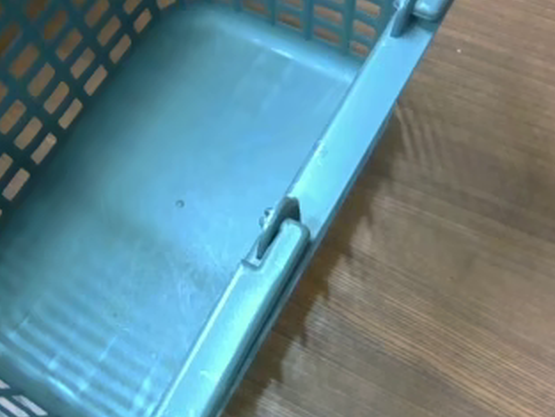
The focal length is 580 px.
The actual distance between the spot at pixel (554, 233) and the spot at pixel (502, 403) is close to 14.2 centimetres.
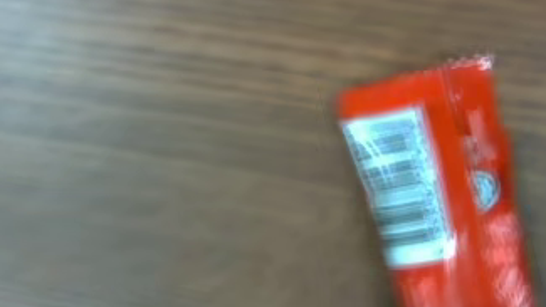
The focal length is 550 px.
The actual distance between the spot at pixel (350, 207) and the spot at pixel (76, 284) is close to 7.1 centimetres.
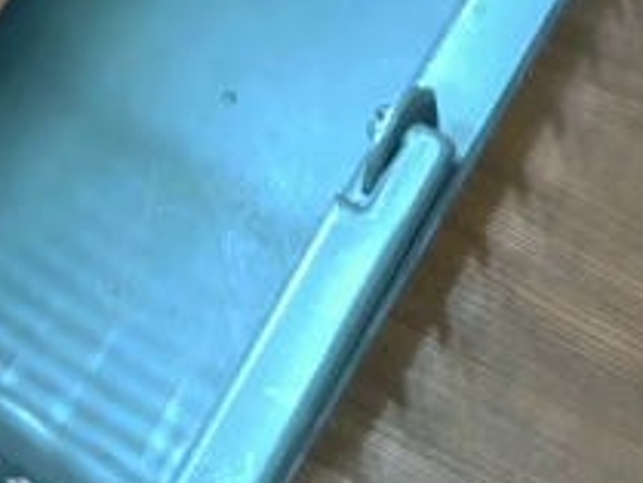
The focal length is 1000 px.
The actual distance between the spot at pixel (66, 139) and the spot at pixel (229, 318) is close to 11.5 centimetres.
